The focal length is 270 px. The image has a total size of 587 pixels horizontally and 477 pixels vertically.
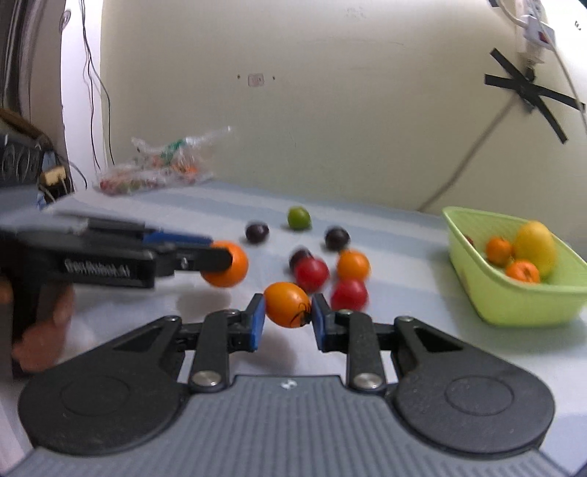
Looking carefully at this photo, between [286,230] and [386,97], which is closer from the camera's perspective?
[286,230]

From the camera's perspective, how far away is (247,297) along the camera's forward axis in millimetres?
231

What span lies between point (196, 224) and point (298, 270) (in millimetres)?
196

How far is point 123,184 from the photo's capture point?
1.633ft

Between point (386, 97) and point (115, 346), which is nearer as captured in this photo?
point (115, 346)

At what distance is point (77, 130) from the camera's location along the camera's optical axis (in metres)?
0.579

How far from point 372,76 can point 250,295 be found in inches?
15.20

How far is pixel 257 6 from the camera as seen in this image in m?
0.383

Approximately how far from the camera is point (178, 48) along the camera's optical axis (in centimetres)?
47.8

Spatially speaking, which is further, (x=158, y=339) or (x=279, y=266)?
(x=279, y=266)

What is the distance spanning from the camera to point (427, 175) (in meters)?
0.412

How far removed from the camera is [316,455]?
0.037 m

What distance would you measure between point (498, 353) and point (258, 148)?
0.504 metres

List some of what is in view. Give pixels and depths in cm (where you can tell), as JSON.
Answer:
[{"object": "green basket", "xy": [514, 305], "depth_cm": 15.0}, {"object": "orange tomato", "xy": [287, 305], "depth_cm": 13.6}, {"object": "yellow fruit", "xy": [534, 246]}]

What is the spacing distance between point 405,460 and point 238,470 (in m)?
0.029

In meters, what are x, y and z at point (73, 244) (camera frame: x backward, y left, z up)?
(-0.110, 0.111, -0.003)

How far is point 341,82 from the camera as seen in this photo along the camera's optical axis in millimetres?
404

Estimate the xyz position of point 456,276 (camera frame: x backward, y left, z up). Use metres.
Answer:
(-0.251, -0.178, -0.039)
